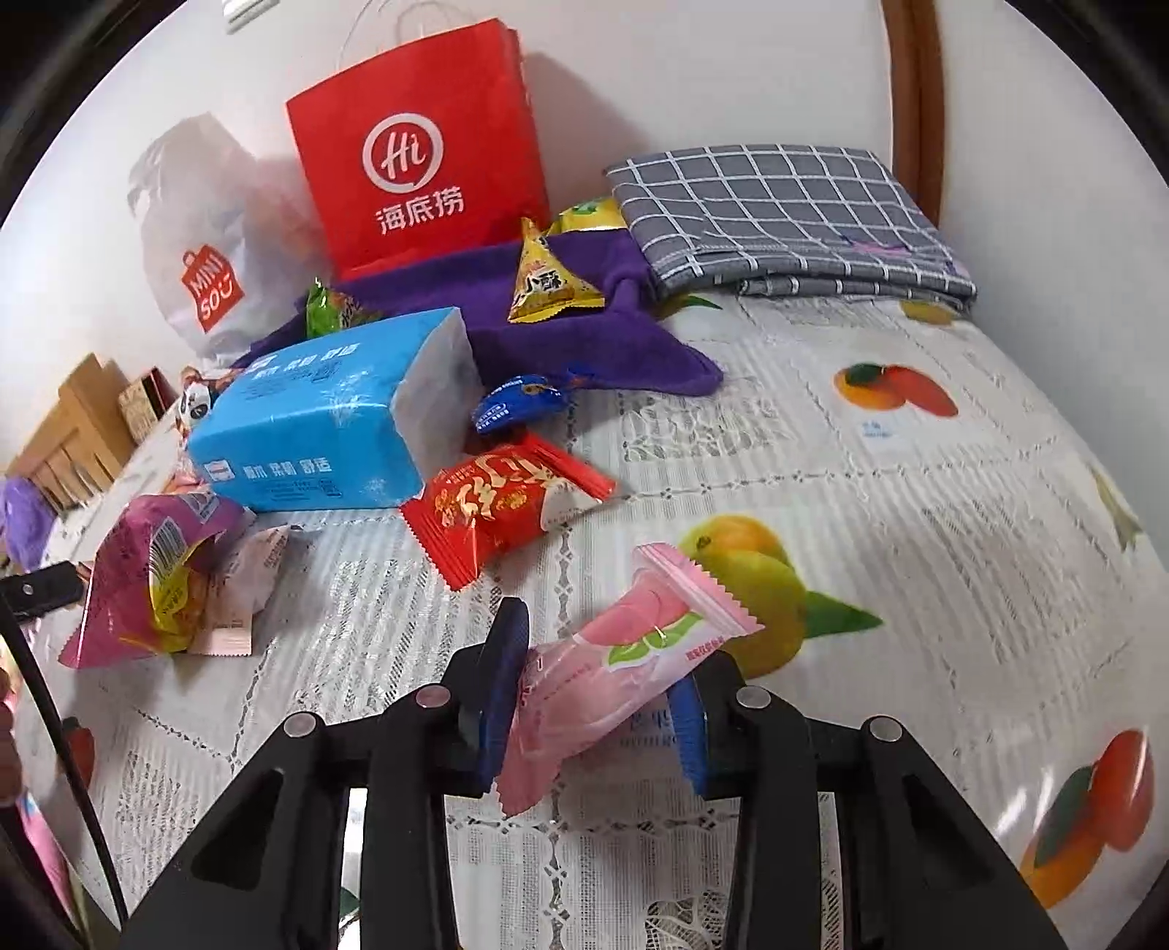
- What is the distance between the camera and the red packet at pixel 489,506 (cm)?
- 14.9 centimeters
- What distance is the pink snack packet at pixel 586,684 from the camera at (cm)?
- 10.0 centimeters
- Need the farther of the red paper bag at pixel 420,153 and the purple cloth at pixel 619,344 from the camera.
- the red paper bag
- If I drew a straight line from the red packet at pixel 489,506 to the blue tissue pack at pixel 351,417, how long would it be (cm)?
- 6.9 centimeters
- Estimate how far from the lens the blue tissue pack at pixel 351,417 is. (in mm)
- 156 millimeters
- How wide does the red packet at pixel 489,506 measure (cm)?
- 3.8 centimeters
